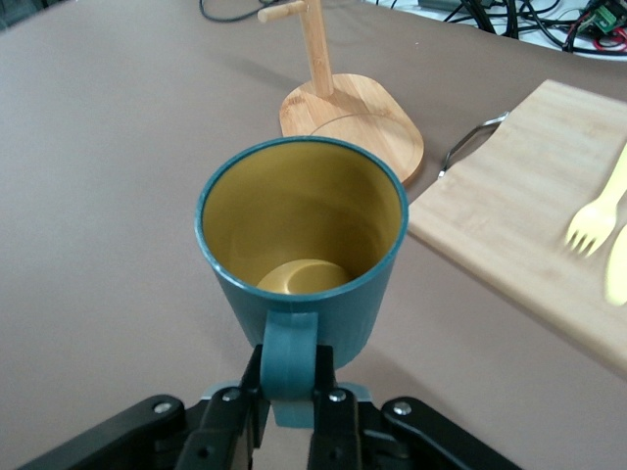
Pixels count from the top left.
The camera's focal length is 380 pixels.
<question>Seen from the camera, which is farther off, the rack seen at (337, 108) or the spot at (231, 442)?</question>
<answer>the rack seen at (337, 108)</answer>
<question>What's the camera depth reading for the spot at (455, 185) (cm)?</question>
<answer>approx. 34 cm</answer>
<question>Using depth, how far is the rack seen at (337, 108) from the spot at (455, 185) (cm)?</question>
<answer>approx. 18 cm</answer>
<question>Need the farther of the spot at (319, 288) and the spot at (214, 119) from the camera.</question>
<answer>the spot at (214, 119)</answer>
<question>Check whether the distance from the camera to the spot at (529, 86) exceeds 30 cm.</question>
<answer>yes</answer>
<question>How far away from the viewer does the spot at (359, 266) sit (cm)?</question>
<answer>approx. 21 cm</answer>
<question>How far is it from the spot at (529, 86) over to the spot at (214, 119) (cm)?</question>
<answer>approx. 38 cm</answer>
